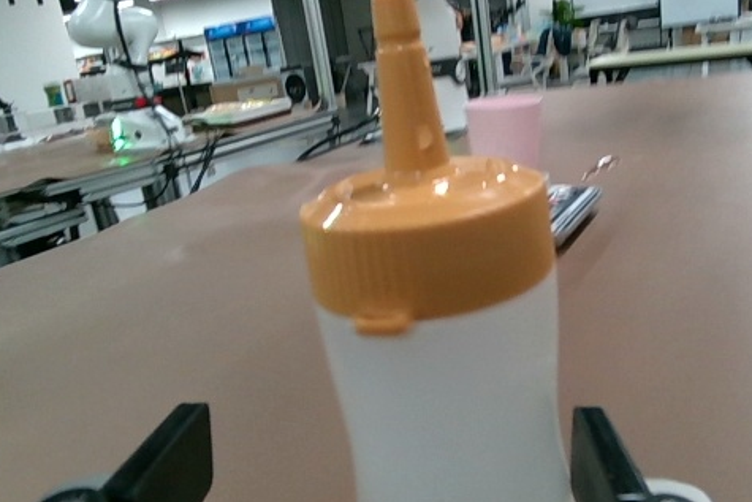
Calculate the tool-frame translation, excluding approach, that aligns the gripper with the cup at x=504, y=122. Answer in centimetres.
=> Right by 7.7 cm; up by 8.0 cm
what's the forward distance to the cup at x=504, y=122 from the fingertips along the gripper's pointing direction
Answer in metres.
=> 0.413 m
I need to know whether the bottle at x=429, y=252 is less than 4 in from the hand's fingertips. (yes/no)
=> Yes
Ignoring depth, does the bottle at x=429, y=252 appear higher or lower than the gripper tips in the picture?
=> Higher
